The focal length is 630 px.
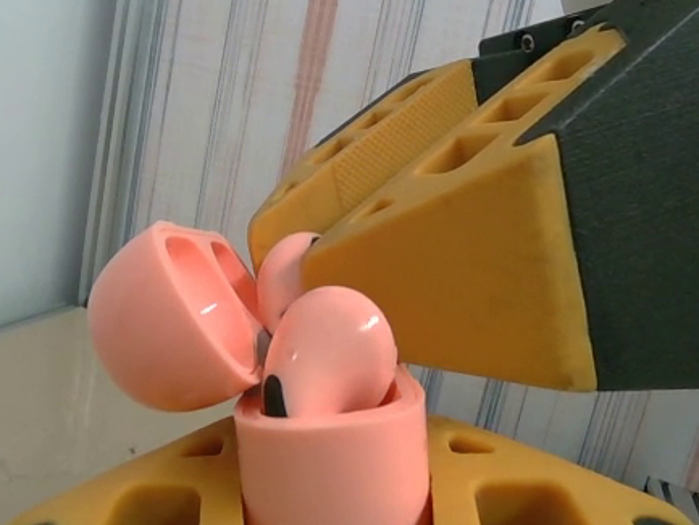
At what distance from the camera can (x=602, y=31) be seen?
0.334 ft

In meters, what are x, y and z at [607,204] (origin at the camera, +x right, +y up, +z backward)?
(0.034, 0.008, -0.084)

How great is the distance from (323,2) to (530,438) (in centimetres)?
55.9

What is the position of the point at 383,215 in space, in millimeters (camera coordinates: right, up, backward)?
(5, 7, -89)

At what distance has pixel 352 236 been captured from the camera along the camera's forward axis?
9.0 centimetres

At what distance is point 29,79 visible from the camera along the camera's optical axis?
744 mm

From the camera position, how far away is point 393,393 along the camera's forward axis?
72 millimetres

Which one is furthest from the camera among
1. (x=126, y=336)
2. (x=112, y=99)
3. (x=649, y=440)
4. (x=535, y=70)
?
(x=112, y=99)

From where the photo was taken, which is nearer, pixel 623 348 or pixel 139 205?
pixel 623 348

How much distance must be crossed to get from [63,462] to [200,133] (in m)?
0.438

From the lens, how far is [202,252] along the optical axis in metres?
0.086

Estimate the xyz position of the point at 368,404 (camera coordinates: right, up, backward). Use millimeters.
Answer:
(2, -15, -70)

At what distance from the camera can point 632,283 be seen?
0.286 ft

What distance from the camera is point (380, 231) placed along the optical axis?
8.8 centimetres

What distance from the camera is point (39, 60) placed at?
0.748 m

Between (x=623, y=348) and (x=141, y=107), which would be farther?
(x=141, y=107)

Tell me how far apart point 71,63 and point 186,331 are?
0.850m

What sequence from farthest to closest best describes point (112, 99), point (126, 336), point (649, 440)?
point (112, 99), point (649, 440), point (126, 336)

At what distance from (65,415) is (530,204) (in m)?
0.594

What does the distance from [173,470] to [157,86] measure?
2.657 ft

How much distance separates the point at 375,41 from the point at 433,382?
1.330 ft

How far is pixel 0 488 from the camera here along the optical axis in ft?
1.544

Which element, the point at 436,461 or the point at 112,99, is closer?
the point at 436,461
